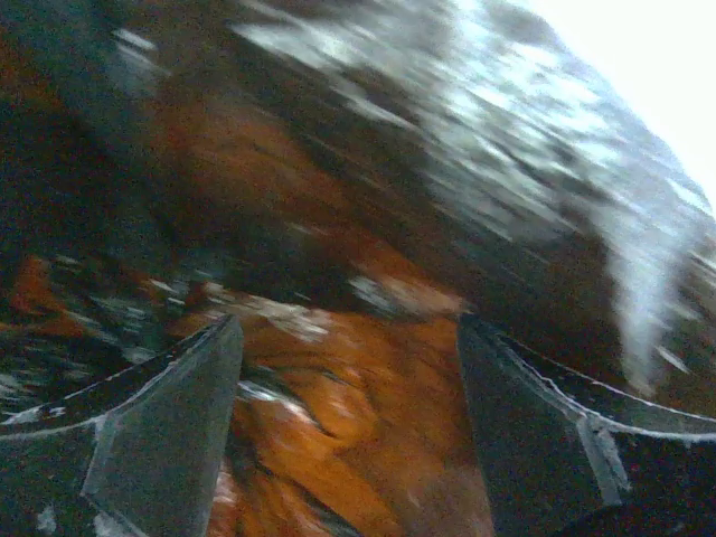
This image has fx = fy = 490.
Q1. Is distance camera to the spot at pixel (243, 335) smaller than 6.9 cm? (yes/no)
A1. No

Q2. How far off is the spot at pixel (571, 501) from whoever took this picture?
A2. 7.3 cm

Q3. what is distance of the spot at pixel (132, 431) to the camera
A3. 7.7 cm

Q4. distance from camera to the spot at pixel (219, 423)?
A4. 12.4 cm

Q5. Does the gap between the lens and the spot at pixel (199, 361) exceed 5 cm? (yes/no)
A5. Yes

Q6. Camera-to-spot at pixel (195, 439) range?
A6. 10.6 cm

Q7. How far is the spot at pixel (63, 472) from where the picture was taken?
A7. 5.9 cm

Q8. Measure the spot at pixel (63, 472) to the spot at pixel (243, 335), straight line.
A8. 9.5 cm

